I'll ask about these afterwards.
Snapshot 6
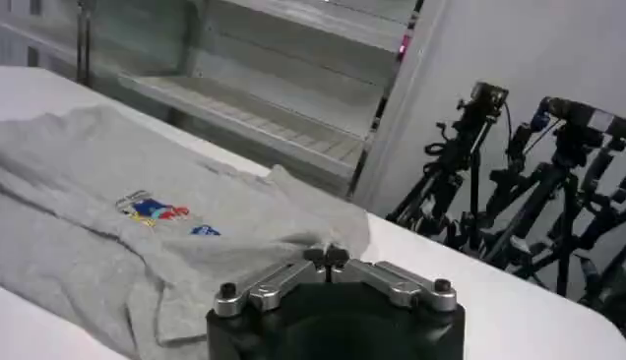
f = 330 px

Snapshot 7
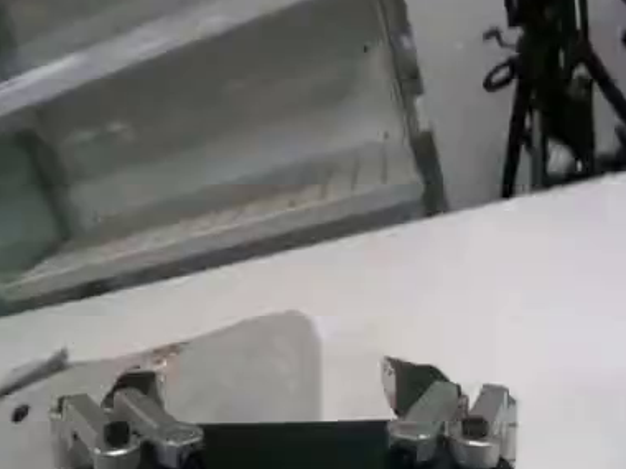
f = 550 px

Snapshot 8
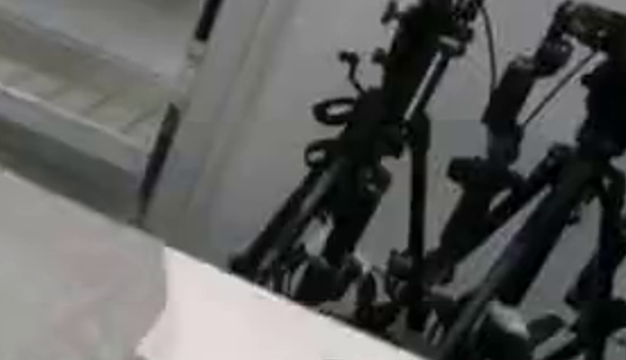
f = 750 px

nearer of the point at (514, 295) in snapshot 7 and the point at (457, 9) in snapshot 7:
the point at (514, 295) in snapshot 7
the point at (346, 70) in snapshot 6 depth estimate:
49 inches
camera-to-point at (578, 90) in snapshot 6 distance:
46 inches
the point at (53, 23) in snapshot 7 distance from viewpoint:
52 inches
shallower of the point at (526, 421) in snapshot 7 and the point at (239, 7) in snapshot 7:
the point at (526, 421) in snapshot 7
